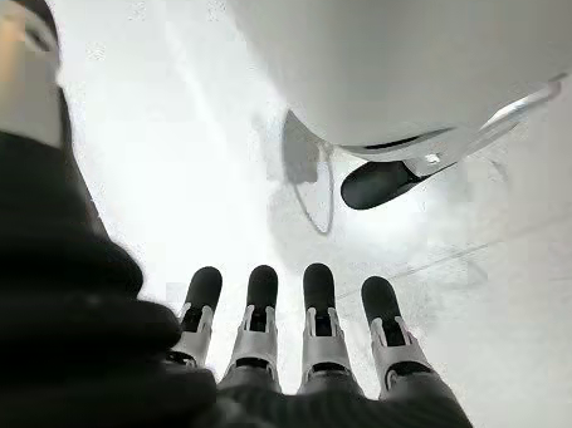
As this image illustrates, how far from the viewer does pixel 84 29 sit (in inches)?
20.02

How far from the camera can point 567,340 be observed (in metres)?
0.576

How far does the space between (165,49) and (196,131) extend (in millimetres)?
114

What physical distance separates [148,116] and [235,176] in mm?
143

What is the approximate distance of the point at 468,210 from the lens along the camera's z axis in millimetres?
551

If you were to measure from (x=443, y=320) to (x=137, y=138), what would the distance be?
49.8cm

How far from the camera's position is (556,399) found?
23.24 inches

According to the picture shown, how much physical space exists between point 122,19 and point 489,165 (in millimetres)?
523

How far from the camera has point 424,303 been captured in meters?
0.570

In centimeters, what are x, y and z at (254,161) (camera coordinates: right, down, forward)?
(-4.3, -7.5, 54.7)

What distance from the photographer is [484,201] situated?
54.6cm

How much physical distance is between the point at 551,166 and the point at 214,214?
0.456m

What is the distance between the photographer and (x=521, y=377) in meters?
0.586

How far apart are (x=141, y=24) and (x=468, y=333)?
618 millimetres

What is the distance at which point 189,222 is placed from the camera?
55.4 cm

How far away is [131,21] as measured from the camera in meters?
0.517

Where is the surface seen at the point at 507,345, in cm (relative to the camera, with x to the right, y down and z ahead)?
(31.3, 18.5, 58.0)

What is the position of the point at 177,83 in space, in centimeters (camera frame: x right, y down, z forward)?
(-14.7, -17.9, 53.2)
